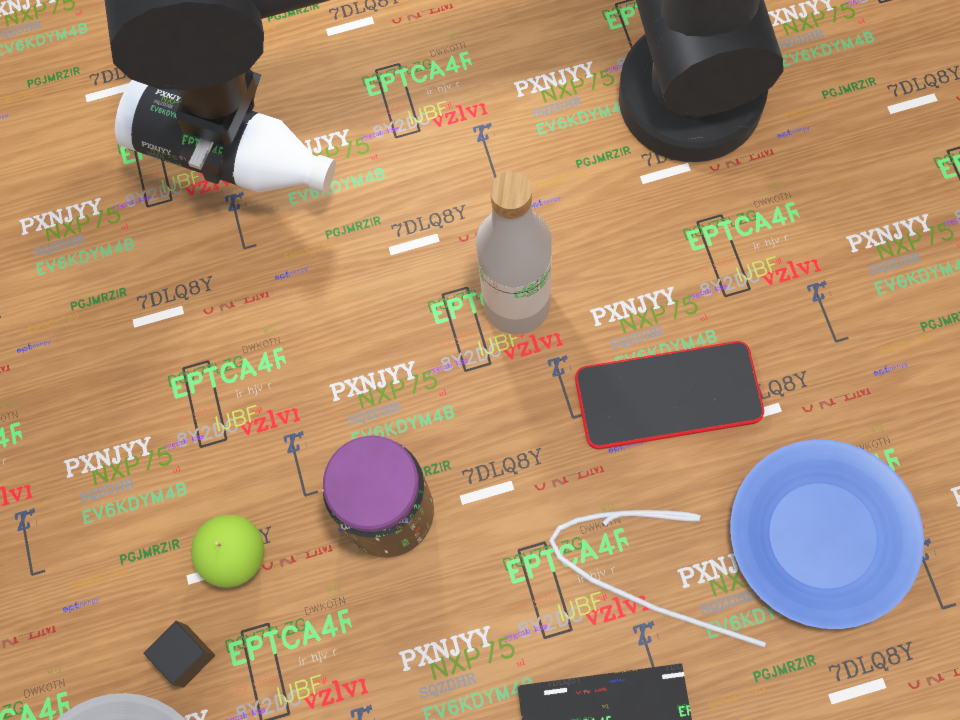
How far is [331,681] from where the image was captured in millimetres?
1036

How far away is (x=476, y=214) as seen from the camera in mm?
1159

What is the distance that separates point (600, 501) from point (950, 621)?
0.299 m

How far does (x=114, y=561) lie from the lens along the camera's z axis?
1075mm

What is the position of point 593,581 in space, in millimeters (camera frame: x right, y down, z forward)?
(94, 183, 1047)

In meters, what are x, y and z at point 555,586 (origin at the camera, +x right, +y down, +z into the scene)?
(0.063, 0.188, 1.051)

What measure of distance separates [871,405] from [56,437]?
710 millimetres

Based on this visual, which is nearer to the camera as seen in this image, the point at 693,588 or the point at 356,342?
the point at 693,588

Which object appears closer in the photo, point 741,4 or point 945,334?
point 741,4

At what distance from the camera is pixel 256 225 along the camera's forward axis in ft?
3.827

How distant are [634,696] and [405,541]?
0.221 meters

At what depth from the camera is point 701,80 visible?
1041 millimetres

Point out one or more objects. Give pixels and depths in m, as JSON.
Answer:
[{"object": "block", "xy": [179, 654], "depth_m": 1.013}]

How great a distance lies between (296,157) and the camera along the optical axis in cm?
106.9

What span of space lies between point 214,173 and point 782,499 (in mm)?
548

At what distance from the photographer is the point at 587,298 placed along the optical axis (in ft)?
3.704

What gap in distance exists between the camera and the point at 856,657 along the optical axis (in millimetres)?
1022

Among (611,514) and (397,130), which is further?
(397,130)
